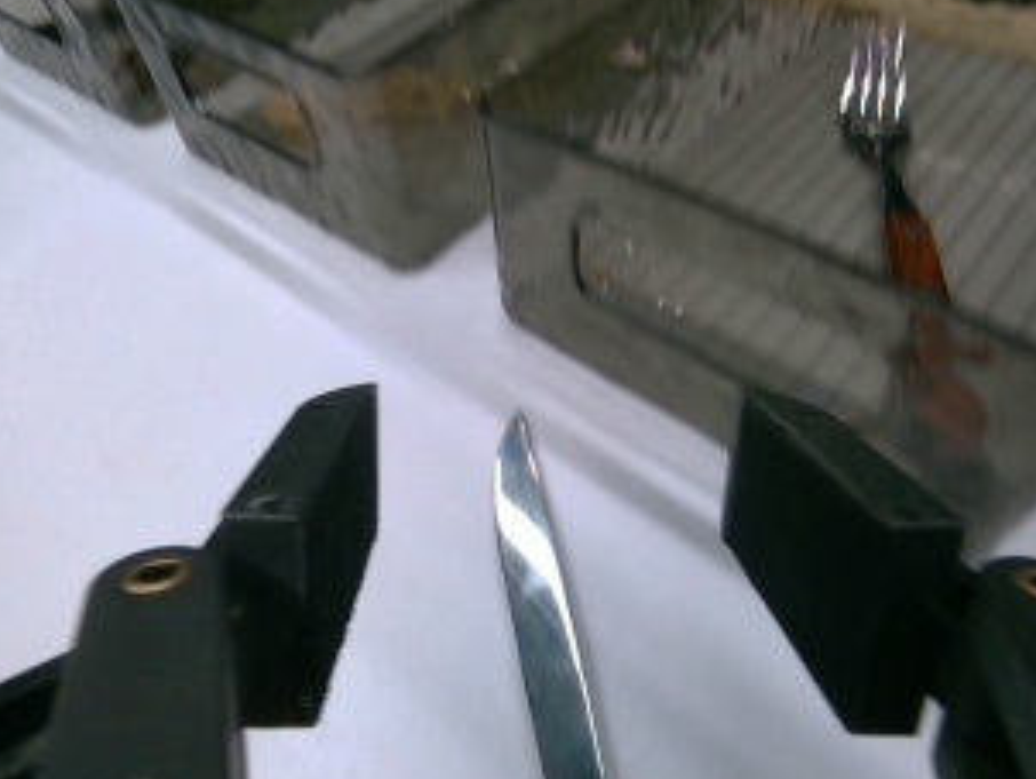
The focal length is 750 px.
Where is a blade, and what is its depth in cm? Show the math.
Position in the image: (543, 605)
Edge pixels: (511, 614), (568, 602)
Apparent size = sqrt((568 - 511)**2 + (614 - 602)**2) = 58 px
Physical size ~ 1.4 cm
Distance from the camera = focal length * physical size / apparent size = 750 * 1.4 / 58 = 18.1 cm
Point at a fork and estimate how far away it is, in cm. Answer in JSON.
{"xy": [890, 156], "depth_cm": 27.6}
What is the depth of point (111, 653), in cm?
5.5
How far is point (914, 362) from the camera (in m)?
0.142
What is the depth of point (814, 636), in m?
0.082
